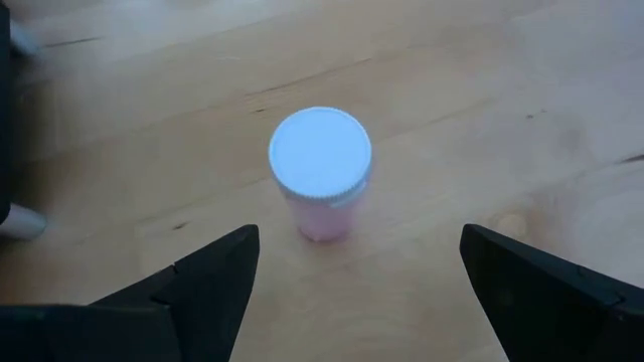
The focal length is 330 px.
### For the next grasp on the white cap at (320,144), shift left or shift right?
left

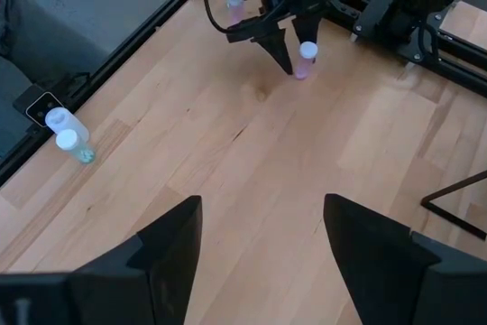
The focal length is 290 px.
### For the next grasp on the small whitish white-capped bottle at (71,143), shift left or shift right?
left

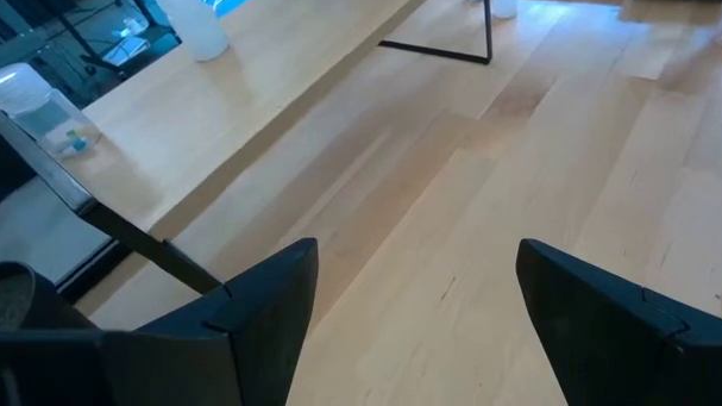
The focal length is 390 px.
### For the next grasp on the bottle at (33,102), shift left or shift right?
left

